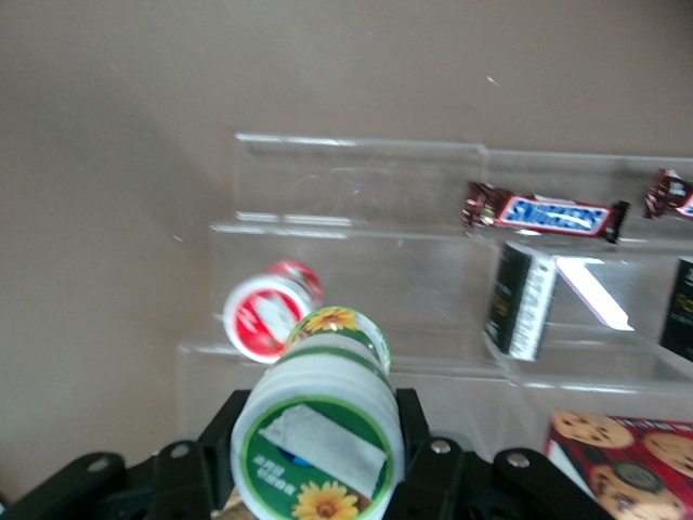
**Say the depth of the point at (x=416, y=273). (in metres) Just the number.**
0.426

**Is the gap between the camera and the point at (x=238, y=439) smaller than 0.2 m? Answer yes or no.**
Yes.

**Say how far the point at (x=663, y=416) is from the point at (x=389, y=224). (in metres) Just the number.**
0.266

